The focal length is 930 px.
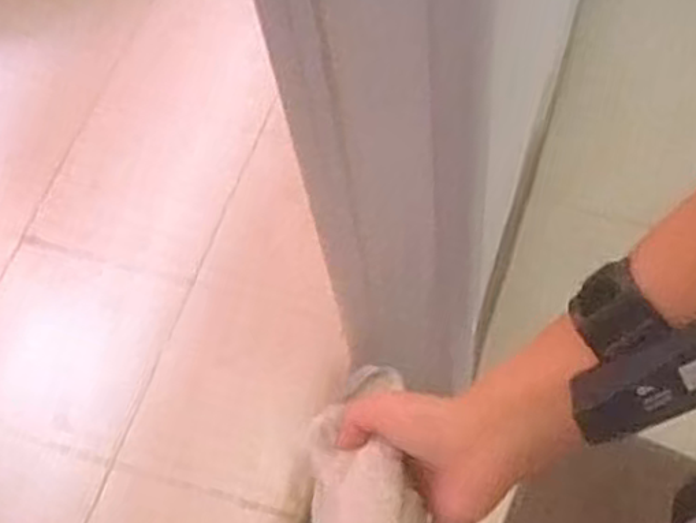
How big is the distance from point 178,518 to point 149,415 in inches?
6.50

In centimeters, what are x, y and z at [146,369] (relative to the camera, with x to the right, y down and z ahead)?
(-30.9, 16.7, 147.2)

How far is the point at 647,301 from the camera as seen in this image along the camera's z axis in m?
0.414

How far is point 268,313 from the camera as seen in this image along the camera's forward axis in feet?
4.966

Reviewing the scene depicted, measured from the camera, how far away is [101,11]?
176.1cm

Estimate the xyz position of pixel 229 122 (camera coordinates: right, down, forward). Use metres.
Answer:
(-0.212, -0.250, 1.701)

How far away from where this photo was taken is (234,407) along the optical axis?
4.734 ft

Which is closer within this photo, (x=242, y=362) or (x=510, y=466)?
(x=510, y=466)

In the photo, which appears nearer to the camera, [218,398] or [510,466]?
[510,466]

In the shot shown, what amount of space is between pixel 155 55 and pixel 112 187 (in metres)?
0.279

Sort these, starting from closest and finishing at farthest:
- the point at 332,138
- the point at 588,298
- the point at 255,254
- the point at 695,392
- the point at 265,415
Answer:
the point at 695,392, the point at 588,298, the point at 332,138, the point at 265,415, the point at 255,254

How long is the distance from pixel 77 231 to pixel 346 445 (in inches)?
45.75

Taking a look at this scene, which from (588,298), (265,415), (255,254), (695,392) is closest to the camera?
(695,392)

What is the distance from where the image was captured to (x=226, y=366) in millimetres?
1478

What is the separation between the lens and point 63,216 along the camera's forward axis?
1.612 meters

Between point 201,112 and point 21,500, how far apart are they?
2.388 ft

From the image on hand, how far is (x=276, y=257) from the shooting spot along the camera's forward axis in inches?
61.55

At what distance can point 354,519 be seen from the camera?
49.3 cm

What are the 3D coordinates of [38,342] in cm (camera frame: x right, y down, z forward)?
(-48.4, 12.7, 151.2)

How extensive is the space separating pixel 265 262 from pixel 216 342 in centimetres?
15.7

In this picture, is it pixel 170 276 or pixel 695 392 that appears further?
pixel 170 276

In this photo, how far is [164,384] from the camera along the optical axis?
1460 mm

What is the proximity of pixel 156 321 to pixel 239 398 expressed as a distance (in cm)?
18.8
